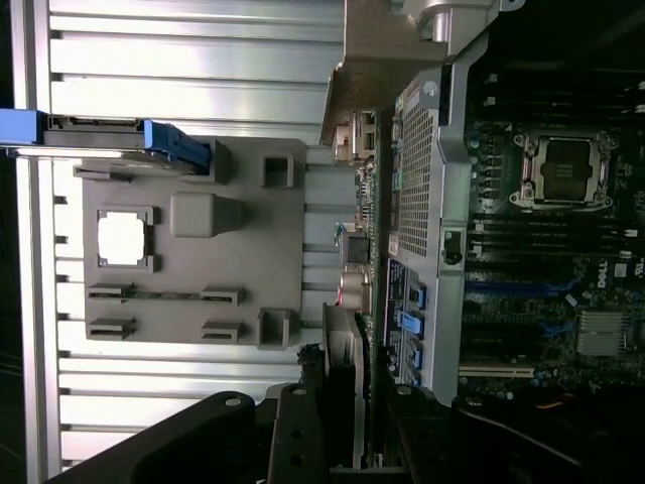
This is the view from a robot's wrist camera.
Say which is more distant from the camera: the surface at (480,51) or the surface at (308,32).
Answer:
The surface at (308,32).
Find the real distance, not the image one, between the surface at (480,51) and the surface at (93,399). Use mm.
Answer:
475 mm.
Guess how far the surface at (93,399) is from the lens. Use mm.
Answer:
417 mm.
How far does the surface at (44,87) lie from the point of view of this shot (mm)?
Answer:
387 mm.
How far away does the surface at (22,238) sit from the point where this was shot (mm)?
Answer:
399 mm.
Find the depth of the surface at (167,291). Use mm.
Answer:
399 mm.
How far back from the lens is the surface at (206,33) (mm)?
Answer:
384 mm.
